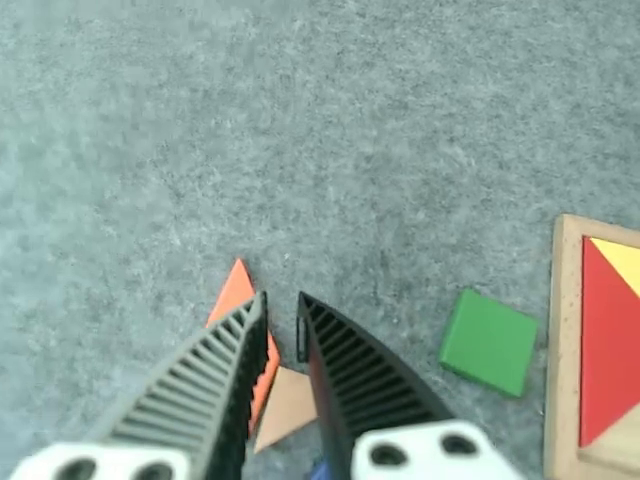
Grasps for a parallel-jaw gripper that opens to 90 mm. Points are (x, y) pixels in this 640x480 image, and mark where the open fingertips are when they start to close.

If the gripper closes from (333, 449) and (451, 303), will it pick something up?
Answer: No

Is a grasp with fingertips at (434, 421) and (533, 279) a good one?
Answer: Yes

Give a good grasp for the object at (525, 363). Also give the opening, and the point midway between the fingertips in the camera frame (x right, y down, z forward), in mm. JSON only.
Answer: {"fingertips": [[437, 427], [526, 271]], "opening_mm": 84, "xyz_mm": [74, 46, 201]}

